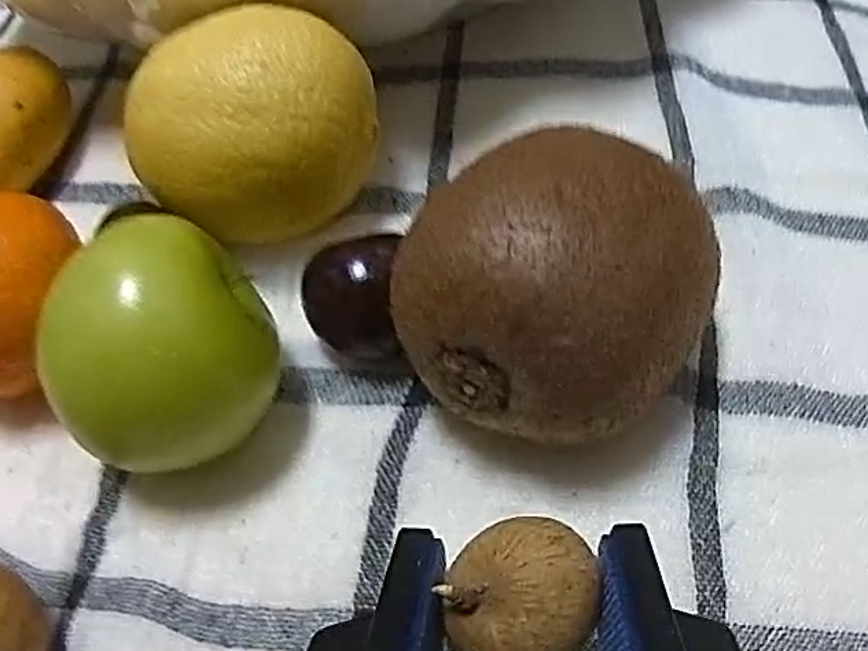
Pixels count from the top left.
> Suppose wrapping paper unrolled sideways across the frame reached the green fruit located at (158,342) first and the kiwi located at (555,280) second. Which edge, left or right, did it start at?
Left.
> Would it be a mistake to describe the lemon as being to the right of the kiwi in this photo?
Yes.
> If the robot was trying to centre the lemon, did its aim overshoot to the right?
Yes.
